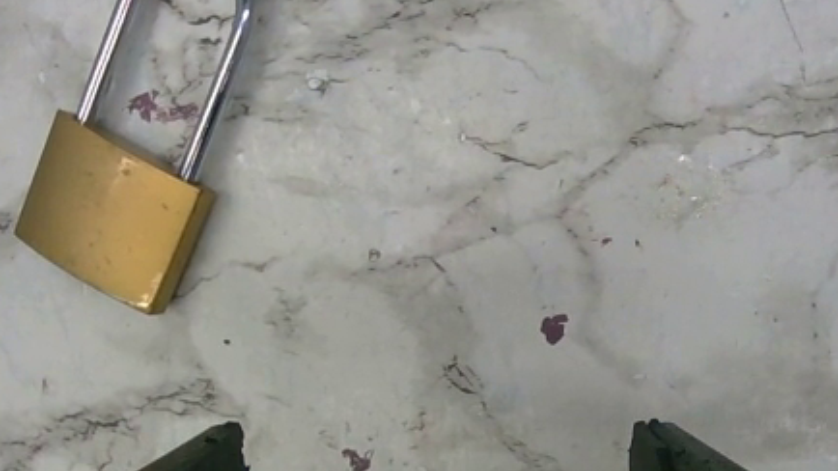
Is the fingertip distance to the brass padlock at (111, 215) shorter than 10 cm? (Y/N)
N.

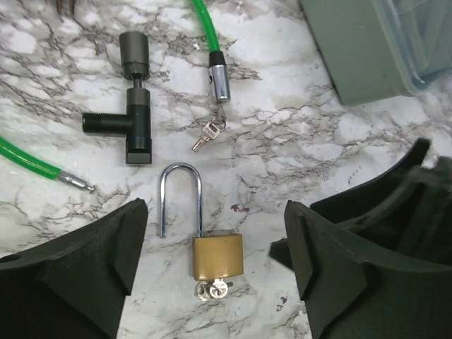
Is the fingertip distance to the shackle shorter than 10 cm? (Y/N)
N.

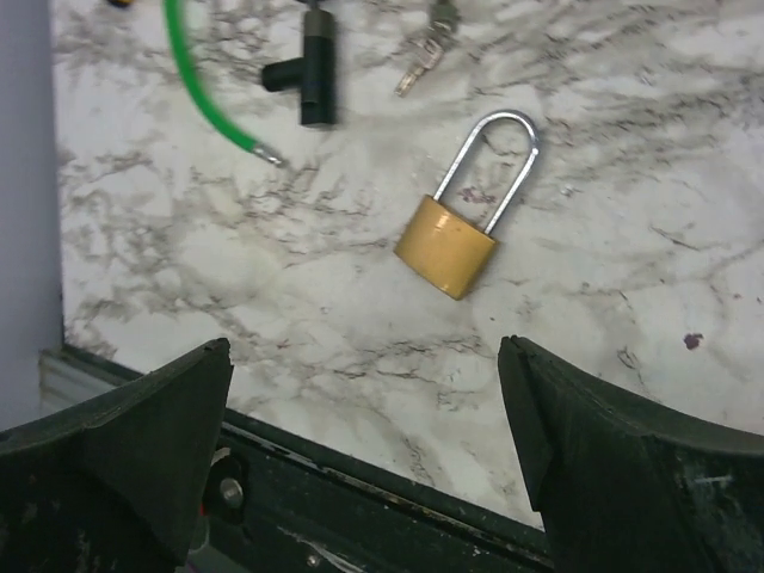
Is the fingertip distance to the brass padlock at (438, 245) shorter than 10 cm? (Y/N)
N.

